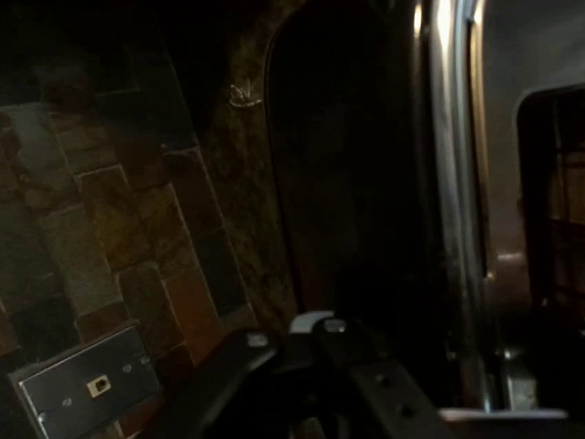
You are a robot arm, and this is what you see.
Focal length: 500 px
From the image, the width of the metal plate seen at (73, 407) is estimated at 77 millimetres.
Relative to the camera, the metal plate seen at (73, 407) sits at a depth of 477 millimetres.
